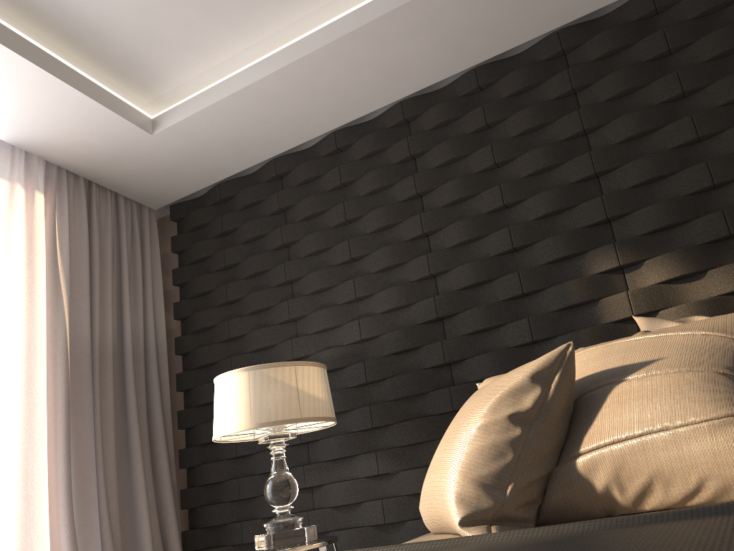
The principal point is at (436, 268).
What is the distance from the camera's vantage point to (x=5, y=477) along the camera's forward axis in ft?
8.23

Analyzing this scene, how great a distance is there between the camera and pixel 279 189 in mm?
3378

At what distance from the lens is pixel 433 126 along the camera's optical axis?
2960 mm

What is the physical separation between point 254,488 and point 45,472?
2.88 feet

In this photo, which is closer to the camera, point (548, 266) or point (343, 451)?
point (548, 266)

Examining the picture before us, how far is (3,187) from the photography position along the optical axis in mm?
2835

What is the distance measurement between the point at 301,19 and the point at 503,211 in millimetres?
1193

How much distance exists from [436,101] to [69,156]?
1.80 metres

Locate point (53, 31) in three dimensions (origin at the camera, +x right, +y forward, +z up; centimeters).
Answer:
(-154, 254, 96)

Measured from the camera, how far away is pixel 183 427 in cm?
330

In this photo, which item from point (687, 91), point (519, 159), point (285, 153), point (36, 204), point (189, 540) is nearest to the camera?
point (687, 91)

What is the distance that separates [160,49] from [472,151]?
4.69ft

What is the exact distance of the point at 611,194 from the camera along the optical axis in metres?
2.49

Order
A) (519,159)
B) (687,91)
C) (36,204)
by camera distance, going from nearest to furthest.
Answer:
(687,91)
(519,159)
(36,204)

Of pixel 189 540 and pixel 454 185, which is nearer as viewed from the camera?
pixel 454 185

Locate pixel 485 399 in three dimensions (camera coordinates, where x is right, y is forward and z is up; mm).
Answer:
(114, 1460, -302)

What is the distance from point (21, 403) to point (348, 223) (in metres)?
1.60

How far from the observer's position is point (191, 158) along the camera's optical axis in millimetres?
3273

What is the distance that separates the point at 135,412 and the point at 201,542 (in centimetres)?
71

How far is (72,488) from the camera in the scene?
8.98ft

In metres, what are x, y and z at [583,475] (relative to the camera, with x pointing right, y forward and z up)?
(0.31, 1.32, -0.43)

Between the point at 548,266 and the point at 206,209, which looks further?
the point at 206,209

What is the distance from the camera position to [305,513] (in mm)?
2842
